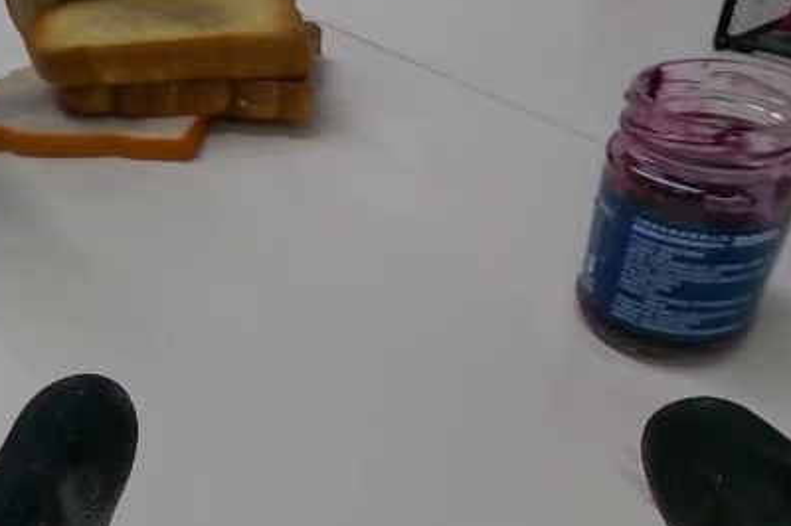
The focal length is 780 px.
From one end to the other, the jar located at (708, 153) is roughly 9.2 cm.
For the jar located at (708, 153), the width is 5.5 cm.
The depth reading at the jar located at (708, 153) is 21.4 cm.
